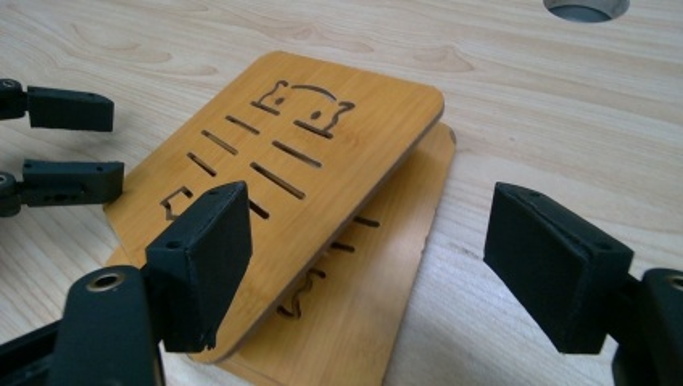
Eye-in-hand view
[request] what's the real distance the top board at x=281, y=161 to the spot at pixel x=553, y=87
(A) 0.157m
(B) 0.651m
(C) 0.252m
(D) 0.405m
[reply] (A)
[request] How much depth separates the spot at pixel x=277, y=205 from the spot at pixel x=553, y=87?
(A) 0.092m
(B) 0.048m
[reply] (B)
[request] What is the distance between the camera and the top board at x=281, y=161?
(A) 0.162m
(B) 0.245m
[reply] (A)
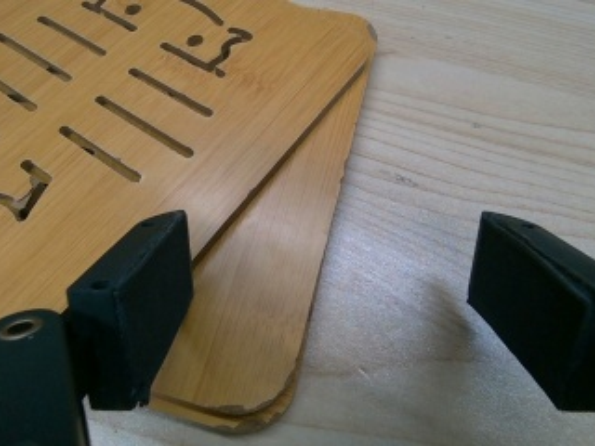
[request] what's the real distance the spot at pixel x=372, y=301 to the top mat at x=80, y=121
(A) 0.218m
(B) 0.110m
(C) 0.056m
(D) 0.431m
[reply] (B)
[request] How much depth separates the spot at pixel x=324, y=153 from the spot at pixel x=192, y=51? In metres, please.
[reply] 0.021m
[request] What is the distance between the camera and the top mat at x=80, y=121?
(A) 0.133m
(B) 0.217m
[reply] (A)
